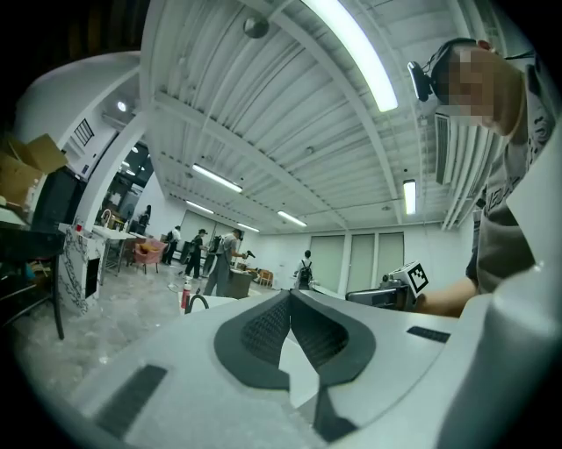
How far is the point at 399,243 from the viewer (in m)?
3.087

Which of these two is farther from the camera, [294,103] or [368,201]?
[368,201]

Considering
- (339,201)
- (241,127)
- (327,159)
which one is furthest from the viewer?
(339,201)

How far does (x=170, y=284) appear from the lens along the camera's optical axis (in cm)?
235.1

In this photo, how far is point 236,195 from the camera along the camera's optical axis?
154.41 inches

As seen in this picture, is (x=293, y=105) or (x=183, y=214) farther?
(x=183, y=214)

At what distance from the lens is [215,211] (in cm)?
515.1

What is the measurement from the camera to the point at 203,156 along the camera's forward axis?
2.436 metres

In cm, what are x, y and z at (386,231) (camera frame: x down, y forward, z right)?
(21.6, 340.3, 306.8)

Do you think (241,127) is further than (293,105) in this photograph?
Yes

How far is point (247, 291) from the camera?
2818 mm

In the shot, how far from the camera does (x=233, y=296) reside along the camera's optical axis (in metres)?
2.624

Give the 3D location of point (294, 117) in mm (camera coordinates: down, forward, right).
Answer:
(-1377, 1431, 130)

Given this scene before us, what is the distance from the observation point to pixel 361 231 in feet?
13.050

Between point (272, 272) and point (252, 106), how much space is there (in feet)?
17.552

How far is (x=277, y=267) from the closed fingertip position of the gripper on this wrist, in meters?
5.507

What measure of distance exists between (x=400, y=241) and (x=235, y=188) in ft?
15.184

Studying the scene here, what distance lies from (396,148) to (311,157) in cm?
129.5

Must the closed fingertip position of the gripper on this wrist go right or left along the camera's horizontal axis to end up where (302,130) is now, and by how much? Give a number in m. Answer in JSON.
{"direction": "right", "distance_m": 0.240}

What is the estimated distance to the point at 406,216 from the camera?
2798 millimetres

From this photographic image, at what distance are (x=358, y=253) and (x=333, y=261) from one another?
925 millimetres

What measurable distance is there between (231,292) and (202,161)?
3.041 meters

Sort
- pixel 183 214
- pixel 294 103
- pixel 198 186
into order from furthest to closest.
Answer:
pixel 183 214
pixel 198 186
pixel 294 103

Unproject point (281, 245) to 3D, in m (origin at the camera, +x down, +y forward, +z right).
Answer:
(0.922, 5.678, -0.129)

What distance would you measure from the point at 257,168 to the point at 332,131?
1616 mm

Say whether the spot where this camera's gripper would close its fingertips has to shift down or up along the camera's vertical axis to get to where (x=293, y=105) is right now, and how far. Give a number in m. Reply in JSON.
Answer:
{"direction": "up", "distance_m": 1.491}

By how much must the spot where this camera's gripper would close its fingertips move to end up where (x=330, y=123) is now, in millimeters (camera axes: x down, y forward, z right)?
(-1343, 1278, 576)
